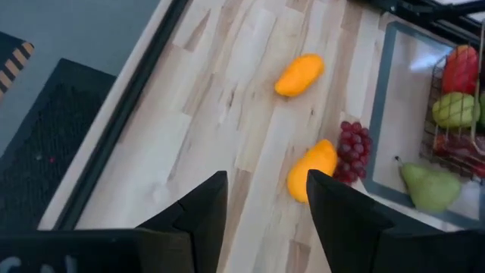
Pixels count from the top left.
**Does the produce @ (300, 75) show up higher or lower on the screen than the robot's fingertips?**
higher

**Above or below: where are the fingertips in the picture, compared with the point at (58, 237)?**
above

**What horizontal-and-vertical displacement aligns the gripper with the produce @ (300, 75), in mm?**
87 mm right and 13 mm up

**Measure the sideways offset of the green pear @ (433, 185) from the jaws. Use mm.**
312 mm right

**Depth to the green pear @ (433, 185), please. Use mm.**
about 415 mm

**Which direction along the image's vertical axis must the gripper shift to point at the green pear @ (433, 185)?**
down

